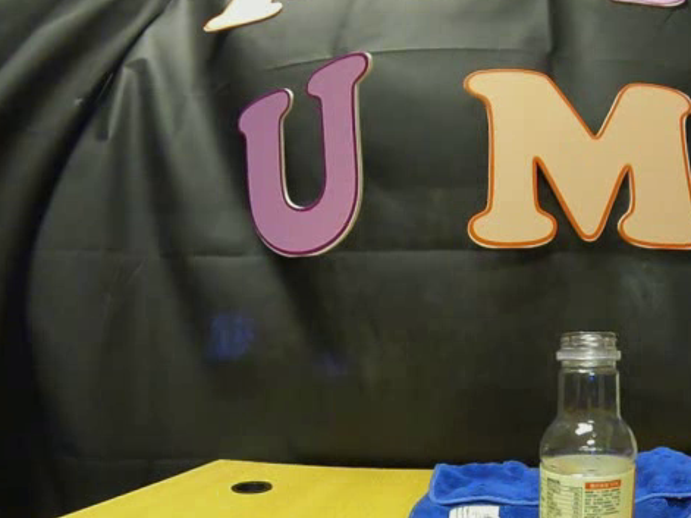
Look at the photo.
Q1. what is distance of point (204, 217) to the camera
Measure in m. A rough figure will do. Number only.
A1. 0.72

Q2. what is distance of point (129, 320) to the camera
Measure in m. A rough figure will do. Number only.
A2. 0.71

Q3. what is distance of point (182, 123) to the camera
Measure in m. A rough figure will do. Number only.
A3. 0.80

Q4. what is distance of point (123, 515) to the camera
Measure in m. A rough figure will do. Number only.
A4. 0.45

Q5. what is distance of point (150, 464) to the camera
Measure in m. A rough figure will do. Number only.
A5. 0.65

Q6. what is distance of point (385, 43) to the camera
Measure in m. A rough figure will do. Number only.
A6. 0.71

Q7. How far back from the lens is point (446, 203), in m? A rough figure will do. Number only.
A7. 0.60

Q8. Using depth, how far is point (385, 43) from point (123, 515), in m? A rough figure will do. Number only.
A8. 0.83

